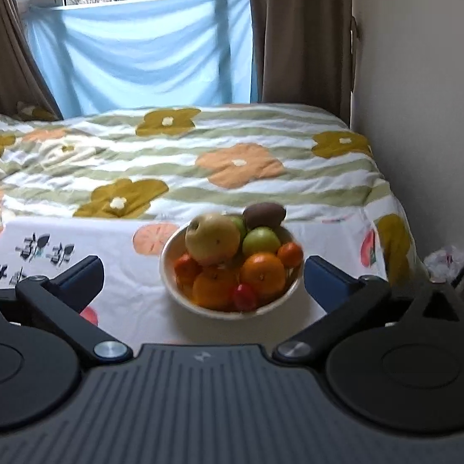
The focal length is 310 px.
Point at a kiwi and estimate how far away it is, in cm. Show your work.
Location: (268, 213)
Opposite edges: (243, 217), (286, 214)
Size in pixels = √((286 − 243)² + (217 − 214)²) = 43 px
Actual size ≈ 6.5 cm
Distance = focal length × actual size ÷ size in pixels = 310 × 6.5 ÷ 43 = 46.9 cm
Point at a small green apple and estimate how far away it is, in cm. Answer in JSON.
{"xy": [260, 240], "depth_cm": 42.7}
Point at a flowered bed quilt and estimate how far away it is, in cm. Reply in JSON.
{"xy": [170, 164], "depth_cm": 108.0}
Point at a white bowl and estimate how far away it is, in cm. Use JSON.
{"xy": [174, 247], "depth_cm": 46.8}
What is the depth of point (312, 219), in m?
0.781
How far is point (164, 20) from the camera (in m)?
1.520
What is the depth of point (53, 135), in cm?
132.3
